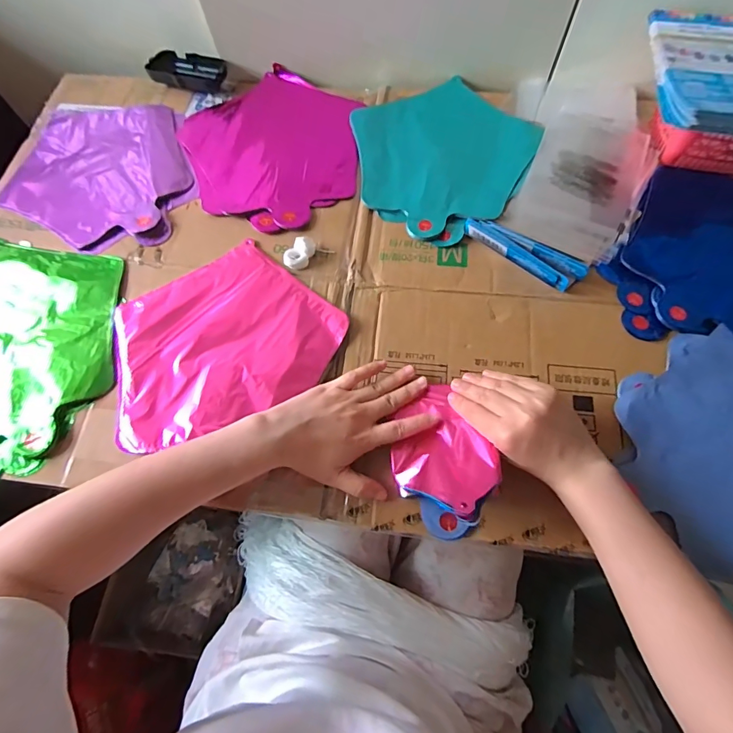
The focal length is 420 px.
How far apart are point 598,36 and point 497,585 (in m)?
0.710

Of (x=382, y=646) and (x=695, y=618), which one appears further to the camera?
(x=382, y=646)

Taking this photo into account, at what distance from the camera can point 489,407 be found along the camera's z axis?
0.358m

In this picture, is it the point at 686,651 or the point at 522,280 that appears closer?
the point at 686,651

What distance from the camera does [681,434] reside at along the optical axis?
0.390 m

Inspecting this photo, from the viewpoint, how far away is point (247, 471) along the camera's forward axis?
13.48 inches

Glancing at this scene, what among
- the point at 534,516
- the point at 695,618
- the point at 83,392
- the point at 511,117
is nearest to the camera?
the point at 695,618

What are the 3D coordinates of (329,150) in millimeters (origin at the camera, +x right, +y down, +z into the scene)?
(-48, -279, 543)

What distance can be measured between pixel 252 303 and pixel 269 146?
240mm

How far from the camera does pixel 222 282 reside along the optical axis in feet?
1.539

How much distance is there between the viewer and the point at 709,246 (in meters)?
0.468

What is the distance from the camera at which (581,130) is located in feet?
1.775

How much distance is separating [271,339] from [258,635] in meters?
0.331

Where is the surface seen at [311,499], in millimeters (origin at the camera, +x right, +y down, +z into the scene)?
(-51, 123, 390)

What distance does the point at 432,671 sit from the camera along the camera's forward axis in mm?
456

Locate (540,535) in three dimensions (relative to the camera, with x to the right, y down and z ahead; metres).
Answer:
(0.153, 0.148, 0.369)

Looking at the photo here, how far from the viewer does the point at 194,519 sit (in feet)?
2.842

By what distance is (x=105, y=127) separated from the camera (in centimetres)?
57.9

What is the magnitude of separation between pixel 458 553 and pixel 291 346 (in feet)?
0.979

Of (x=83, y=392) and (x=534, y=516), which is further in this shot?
(x=83, y=392)

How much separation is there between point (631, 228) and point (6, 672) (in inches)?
25.44

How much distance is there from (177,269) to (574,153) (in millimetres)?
501

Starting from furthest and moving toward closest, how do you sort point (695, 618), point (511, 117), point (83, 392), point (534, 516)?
point (511, 117) → point (83, 392) → point (534, 516) → point (695, 618)
